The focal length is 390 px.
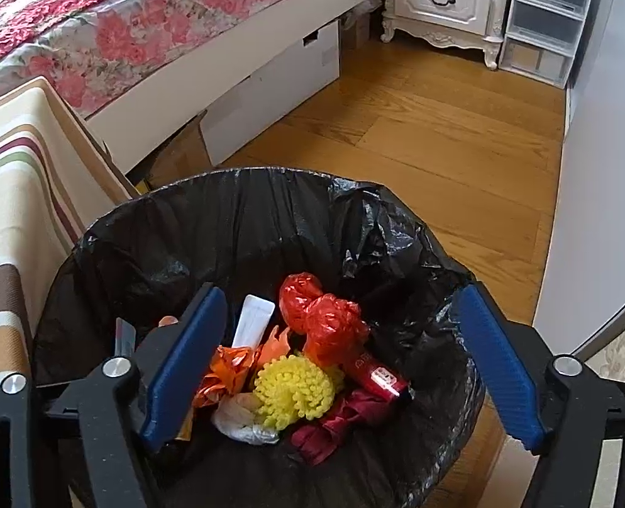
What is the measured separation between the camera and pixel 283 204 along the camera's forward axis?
280 mm

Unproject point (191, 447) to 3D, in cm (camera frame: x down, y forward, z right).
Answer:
(13.7, 23.8, -8.5)

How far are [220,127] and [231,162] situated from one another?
122mm

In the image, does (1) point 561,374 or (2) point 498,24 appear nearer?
(1) point 561,374

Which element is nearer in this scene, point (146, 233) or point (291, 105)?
point (146, 233)

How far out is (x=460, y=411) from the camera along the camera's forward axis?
0.556 ft

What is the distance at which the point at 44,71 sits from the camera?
483 mm

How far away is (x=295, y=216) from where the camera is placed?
279 mm

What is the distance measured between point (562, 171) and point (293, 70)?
2.957ft

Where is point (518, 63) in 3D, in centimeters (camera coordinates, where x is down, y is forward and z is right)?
(-76.3, 129.8, 85.3)

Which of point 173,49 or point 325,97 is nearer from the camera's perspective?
point 173,49

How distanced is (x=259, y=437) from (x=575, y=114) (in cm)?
123.5

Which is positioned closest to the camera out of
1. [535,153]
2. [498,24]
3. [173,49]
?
[173,49]

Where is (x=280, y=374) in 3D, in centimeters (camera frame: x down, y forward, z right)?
(7.7, 23.8, -2.1)

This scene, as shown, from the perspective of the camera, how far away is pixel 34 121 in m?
0.240

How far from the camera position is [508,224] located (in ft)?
2.977

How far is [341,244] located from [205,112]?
75.5 centimetres

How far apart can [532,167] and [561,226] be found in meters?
0.318

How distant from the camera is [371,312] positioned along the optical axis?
26.8 cm

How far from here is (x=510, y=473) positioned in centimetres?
46.5

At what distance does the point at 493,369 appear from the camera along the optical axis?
8.7 cm

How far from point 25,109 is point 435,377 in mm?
364

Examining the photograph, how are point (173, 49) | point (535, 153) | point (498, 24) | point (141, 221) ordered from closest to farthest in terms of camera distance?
1. point (141, 221)
2. point (173, 49)
3. point (535, 153)
4. point (498, 24)
